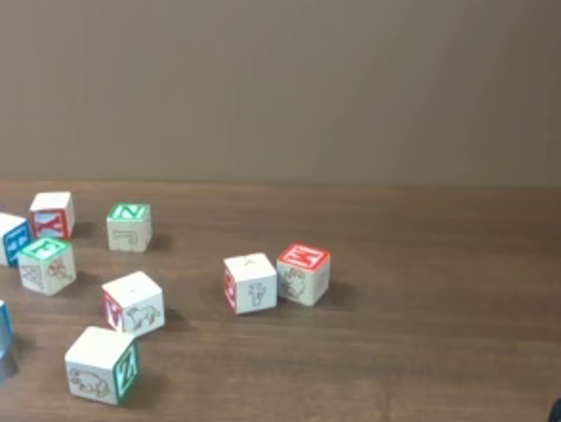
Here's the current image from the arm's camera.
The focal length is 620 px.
If the camera pans right, will the green-lettered cube at pixel (44, 258) drift toward the middle of the frame?
no
Does dragging the green-lettered cube at pixel (44, 258) rightward take it away from the middle of the image?
no
